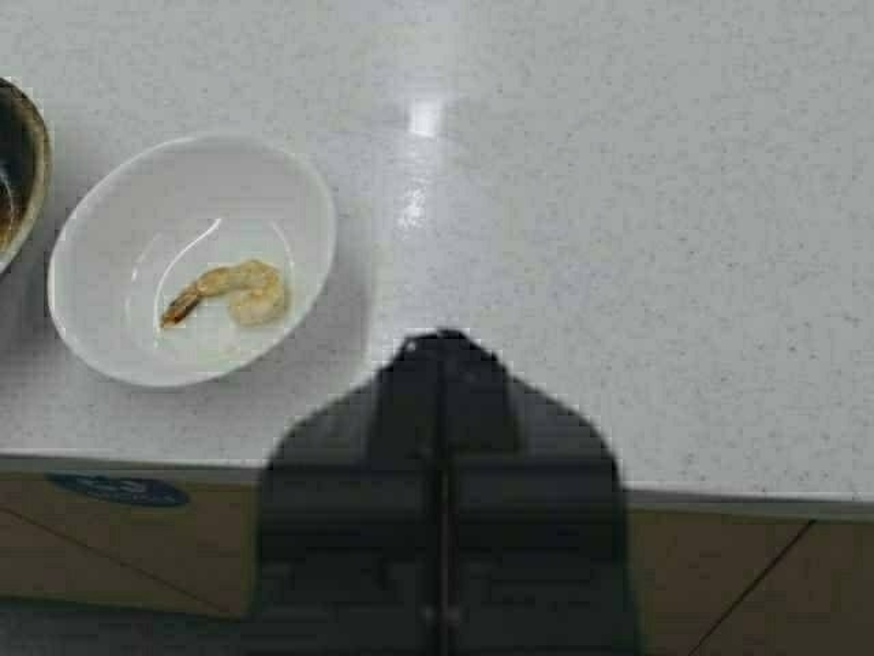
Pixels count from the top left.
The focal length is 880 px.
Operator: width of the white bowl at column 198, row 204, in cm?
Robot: I'd say 13.9 cm.
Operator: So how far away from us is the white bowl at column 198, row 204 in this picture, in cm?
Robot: The depth is 46.0 cm.
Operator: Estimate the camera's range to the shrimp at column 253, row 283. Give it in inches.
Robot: Maybe 16.9 in.
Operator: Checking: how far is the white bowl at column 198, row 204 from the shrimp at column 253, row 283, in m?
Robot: 0.063 m
